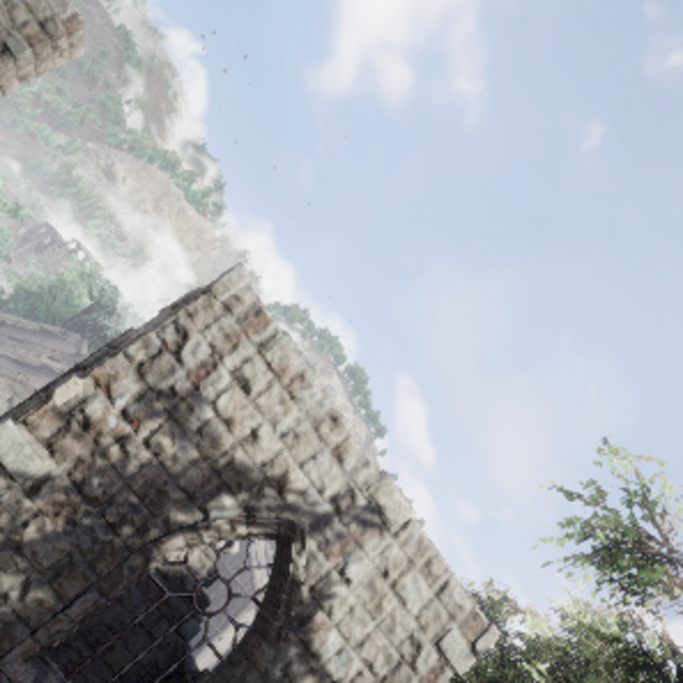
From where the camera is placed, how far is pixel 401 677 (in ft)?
30.7

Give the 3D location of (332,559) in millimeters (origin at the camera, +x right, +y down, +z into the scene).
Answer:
(-83, 2732, 9110)

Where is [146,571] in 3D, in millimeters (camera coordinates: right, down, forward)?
(-2212, 2660, 8547)

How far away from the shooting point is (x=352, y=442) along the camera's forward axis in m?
9.23

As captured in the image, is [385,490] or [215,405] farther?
[385,490]

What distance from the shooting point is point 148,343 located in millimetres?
8461

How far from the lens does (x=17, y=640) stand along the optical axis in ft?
26.1

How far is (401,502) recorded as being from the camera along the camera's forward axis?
9423 millimetres

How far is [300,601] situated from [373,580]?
974 mm

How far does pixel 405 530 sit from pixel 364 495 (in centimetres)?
75

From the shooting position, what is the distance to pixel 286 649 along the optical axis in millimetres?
8896

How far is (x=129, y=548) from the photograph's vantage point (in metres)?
8.35

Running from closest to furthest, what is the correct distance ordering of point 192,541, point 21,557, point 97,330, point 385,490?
point 21,557
point 192,541
point 385,490
point 97,330

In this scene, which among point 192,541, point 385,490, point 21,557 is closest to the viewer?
point 21,557

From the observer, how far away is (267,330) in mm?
8912

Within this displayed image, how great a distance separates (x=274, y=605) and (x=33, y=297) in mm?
47549

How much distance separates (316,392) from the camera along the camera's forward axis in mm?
9091

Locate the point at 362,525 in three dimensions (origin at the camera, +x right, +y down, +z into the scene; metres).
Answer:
(0.29, 2.34, 9.24)

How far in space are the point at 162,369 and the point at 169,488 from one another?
1369mm

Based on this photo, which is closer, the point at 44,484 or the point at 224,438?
the point at 44,484

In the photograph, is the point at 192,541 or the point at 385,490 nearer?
the point at 192,541

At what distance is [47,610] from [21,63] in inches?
365

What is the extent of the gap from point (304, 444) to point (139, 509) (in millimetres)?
2031
